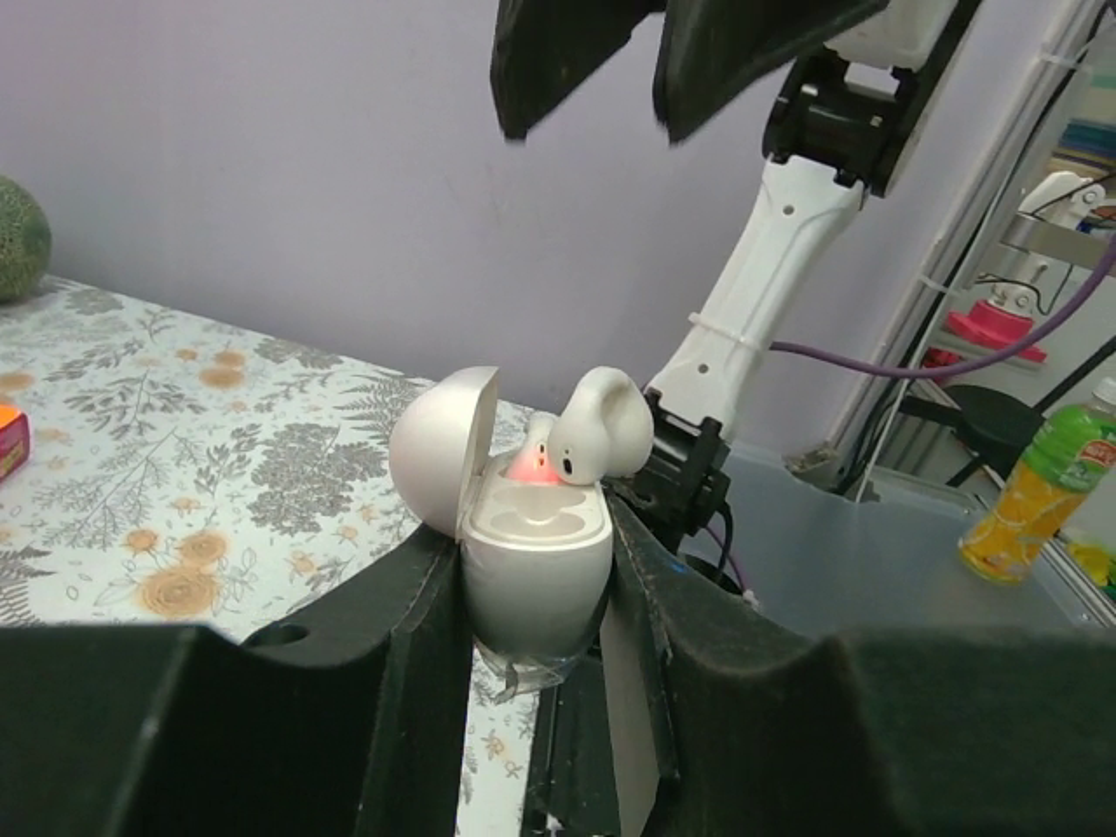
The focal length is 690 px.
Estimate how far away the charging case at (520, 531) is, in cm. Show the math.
Real size ~ 4.9 cm
Edges: (441, 382), (584, 650)
Size in the image = sqrt((584 - 441)**2 + (650 - 382)**2) = 304 px
Depth = focal length * real size / size in the image = 690 * 4.9 / 304 = 11.1 cm
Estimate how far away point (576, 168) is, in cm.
68.2
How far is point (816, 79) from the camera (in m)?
0.45
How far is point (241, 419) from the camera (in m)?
0.60
